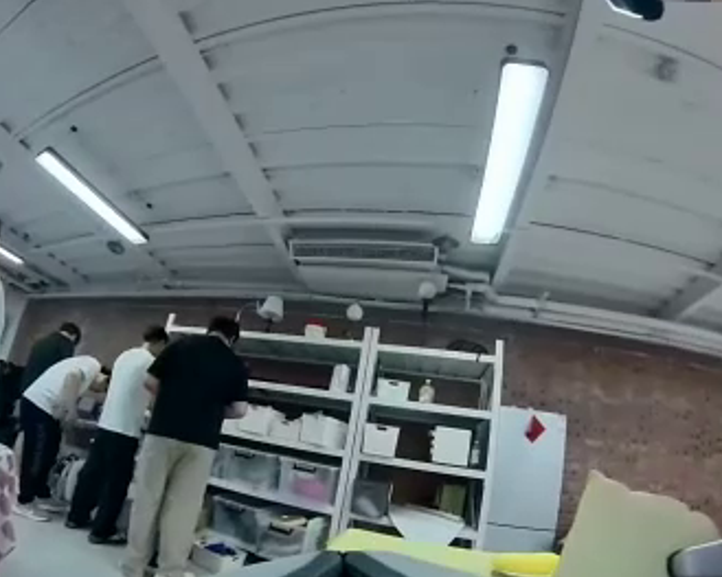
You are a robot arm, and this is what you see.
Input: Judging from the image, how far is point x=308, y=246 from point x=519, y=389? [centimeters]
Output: 239.1 centimeters.
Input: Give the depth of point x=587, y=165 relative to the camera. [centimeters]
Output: 204.0 centimeters.
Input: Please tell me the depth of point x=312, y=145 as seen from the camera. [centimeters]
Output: 239.5 centimeters.
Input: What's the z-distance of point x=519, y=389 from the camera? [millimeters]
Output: 2941 millimeters.
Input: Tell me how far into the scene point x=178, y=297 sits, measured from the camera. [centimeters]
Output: 415.2 centimeters.
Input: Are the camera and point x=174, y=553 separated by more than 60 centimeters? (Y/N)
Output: Y.
